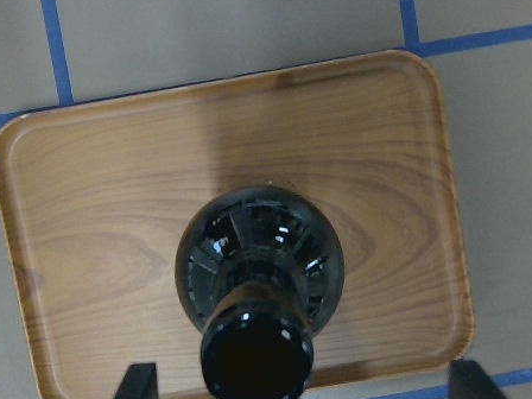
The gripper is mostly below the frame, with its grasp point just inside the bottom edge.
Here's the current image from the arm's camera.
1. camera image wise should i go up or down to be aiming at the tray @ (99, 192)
up
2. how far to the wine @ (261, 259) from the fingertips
4.5 centimetres
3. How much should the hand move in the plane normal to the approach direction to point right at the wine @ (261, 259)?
1.1 centimetres to the left, 2.8 centimetres up
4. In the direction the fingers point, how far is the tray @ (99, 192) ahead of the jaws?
22.8 centimetres
